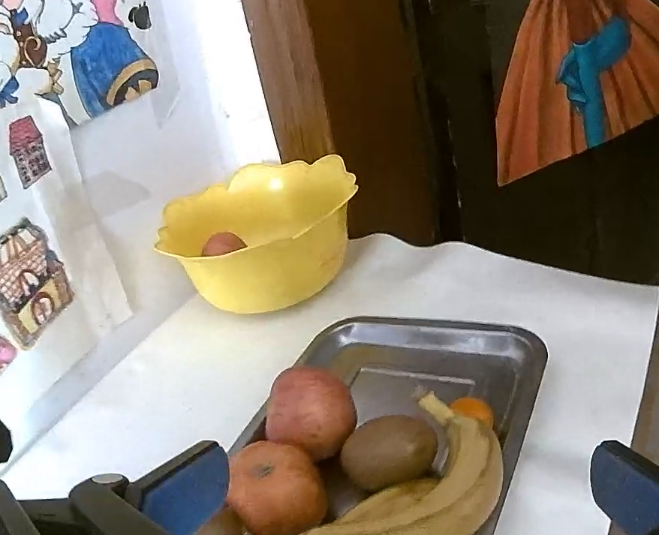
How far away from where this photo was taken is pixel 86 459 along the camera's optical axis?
0.448 meters

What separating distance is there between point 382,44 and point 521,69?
11.22 inches

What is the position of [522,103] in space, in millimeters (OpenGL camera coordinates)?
(310, 277, -862)

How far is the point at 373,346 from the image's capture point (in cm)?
48.8

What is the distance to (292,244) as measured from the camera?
0.499 meters

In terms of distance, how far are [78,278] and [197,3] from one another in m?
0.337

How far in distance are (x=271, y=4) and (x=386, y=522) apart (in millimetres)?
511

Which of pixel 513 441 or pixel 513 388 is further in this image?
pixel 513 388

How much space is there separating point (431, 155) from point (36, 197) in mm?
571

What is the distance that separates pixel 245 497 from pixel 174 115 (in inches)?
17.37

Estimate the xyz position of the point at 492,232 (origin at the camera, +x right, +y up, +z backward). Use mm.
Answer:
(278, 61, -933)

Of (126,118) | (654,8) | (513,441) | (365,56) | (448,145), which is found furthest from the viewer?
(654,8)

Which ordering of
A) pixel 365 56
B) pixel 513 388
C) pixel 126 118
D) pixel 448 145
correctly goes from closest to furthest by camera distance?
1. pixel 513 388
2. pixel 126 118
3. pixel 365 56
4. pixel 448 145

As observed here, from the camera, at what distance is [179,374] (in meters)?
0.523

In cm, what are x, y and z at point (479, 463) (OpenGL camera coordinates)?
(8.5, -11.2, -29.9)

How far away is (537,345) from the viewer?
0.410m

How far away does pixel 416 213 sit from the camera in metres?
0.820

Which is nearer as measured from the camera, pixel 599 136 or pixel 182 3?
pixel 182 3

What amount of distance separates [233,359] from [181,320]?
0.114 metres

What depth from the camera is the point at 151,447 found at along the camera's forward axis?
446mm

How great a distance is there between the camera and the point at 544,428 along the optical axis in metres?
0.364

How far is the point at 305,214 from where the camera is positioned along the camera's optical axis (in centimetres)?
64.8

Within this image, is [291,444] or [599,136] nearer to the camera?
[291,444]
